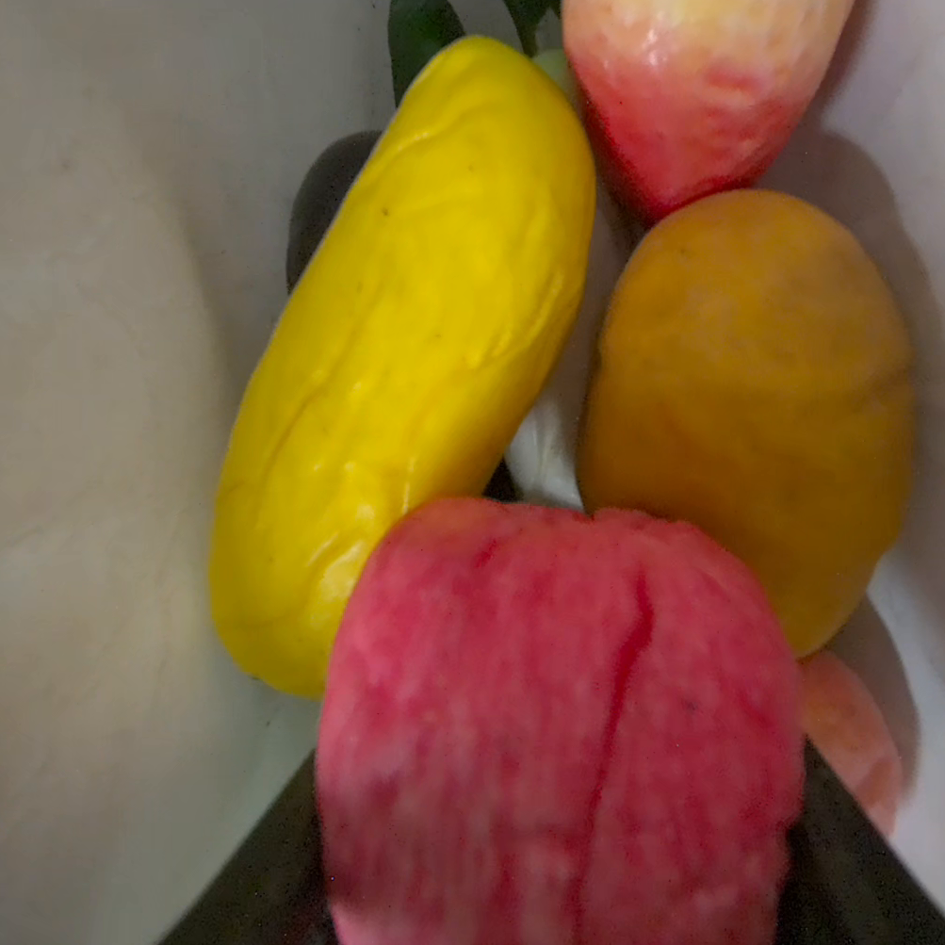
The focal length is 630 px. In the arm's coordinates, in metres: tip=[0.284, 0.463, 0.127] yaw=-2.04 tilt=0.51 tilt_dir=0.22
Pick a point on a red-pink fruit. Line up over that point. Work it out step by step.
Red-pink fruit: pixel (561, 738)
Going straight down, the gripper lands at: (557, 749)
Gap right in the image ~ 0.010 m
Gap up in the image ~ 0.020 m
Image right, in the arm's axes = (cos(yaw), sin(yaw)) = (cos(-2.04), sin(-2.04)) = (-0.452, -0.892)
Image up, in the arm's axes = (-sin(yaw), cos(yaw)) = (0.892, -0.452)
Move = gap right * image right + gap up * image up = 0.010 * (-0.452, -0.892) + 0.020 * (0.892, -0.452) = (0.013, -0.018) m
Target = tip + move = (0.284, 0.463) + (0.013, -0.018) = (0.297, 0.445) m
Distance to move = sqrt(0.013**2 + (-0.018)**2) = 0.022 m
Lined up before the move (within 0.02 m)? 0.022 >= 0.02, so no
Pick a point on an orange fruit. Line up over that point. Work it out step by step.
Orange fruit: pixel (746, 405)
Going straight down, the gripper lands at: (557, 749)
Gap right in the image ~ 0.026 m
Gap up in the image ~ 0.047 m
Image right, in the arm's axes = (cos(yaw), sin(yaw)) = (cos(-2.04), sin(-2.04)) = (-0.452, -0.892)
Image up, in the arm's axes = (-sin(yaw), cos(yaw)) = (0.892, -0.452)
Move = gap right * image right + gap up * image up = 0.026 * (-0.452, -0.892) + 0.047 * (0.892, -0.452) = (0.030, -0.044) m
Target = tip + move = (0.284, 0.463) + (0.030, -0.044) = (0.314, 0.419) m
Distance to move = sqrt(0.030**2 + (-0.044)**2) = 0.053 m
Lined up before the move (within 0.02 m)? 0.053 >= 0.02, so no
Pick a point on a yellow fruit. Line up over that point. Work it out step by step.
Yellow fruit: pixel (405, 356)
Going straight down, the gripper lands at: (557, 749)
Gap right in the image ~ -0.022 m
Gap up in the image ~ 0.054 m
Image right, in the arm's axes = (cos(yaw), sin(yaw)) = (cos(-2.04), sin(-2.04)) = (-0.452, -0.892)
Image up, in the arm's axes = (-sin(yaw), cos(yaw)) = (0.892, -0.452)
Move = gap right * image right + gap up * image up = -0.022 * (-0.452, -0.892) + 0.054 * (0.892, -0.452) = (0.058, -0.005) m
Target = tip + move = (0.284, 0.463) + (0.058, -0.005) = (0.342, 0.458) m
Distance to move = sqrt(0.058**2 + (-0.005)**2) = 0.058 m
Lined up before the move (within 0.02 m)? 0.058 >= 0.02, so no
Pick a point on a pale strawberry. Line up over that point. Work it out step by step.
Pale strawberry: pixel (707, 24)
Going straight down, the gripper lands at: (557, 749)
Gap right in the image ~ 0.018 m
Gap up in the image ~ 0.101 m
Image right, in the arm's axes = (cos(yaw), sin(yaw)) = (cos(-2.04), sin(-2.04)) = (-0.452, -0.892)
Image up, in the arm's axes = (-sin(yaw), cos(yaw)) = (0.892, -0.452)
Move = gap right * image right + gap up * image up = 0.018 * (-0.452, -0.892) + 0.101 * (0.892, -0.452) = (0.082, -0.062) m
Target = tip + move = (0.284, 0.463) + (0.082, -0.062) = (0.366, 0.401) m
Distance to move = sqrt(0.082**2 + (-0.062)**2) = 0.103 m
Lined up before the move (within 0.02 m)? 0.103 >= 0.02, so no
